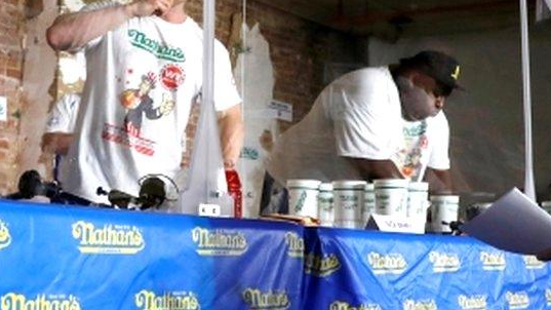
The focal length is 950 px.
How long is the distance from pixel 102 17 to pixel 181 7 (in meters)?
0.26

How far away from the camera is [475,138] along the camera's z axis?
508 cm

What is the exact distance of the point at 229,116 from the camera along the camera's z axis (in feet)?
9.05

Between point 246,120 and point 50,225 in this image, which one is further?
point 246,120

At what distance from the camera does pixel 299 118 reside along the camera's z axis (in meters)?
4.01

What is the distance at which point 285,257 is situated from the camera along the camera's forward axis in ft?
5.49

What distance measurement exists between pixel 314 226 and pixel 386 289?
0.21 meters

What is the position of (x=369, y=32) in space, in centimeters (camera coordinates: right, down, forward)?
(58, -76, 581)

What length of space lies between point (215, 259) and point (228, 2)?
5759mm

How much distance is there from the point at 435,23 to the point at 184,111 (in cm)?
349

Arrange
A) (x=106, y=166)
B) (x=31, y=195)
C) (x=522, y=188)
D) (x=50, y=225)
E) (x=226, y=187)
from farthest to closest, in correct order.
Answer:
1. (x=522, y=188)
2. (x=106, y=166)
3. (x=226, y=187)
4. (x=31, y=195)
5. (x=50, y=225)

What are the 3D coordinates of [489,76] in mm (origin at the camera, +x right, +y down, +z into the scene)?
(1304, -478, 5701)

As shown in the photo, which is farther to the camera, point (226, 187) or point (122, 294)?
point (226, 187)

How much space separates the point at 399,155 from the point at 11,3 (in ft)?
12.9

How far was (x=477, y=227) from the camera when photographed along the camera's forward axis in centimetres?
139

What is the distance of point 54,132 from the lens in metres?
4.76

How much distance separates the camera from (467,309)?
2.14m

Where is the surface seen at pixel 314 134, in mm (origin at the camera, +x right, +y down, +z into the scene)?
(138, -71, 3342)

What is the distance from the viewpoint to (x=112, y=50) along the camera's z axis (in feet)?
8.78

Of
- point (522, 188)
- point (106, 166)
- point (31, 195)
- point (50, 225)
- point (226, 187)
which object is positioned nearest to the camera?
point (50, 225)

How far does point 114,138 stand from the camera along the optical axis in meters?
2.64

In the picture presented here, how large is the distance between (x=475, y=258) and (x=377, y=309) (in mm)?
495

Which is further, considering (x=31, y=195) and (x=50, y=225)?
(x=31, y=195)
